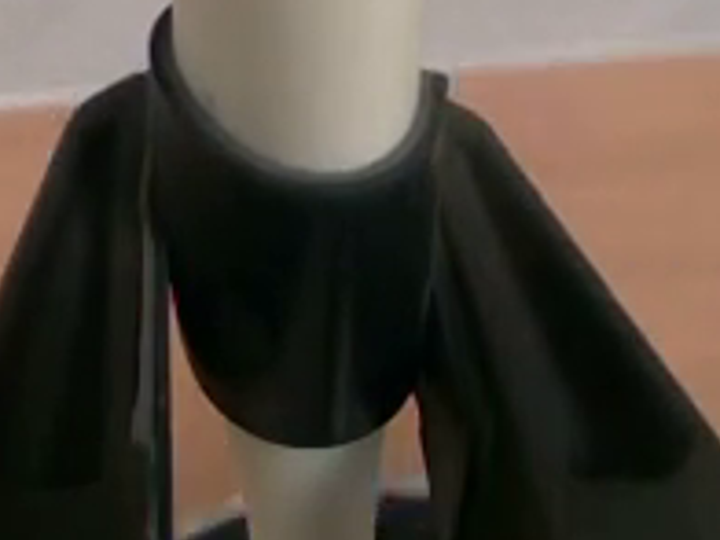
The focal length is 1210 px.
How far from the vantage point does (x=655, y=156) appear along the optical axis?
22.28 inches

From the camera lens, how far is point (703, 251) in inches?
20.45

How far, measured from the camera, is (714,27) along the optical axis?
656mm

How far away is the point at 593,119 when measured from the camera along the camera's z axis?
0.58m
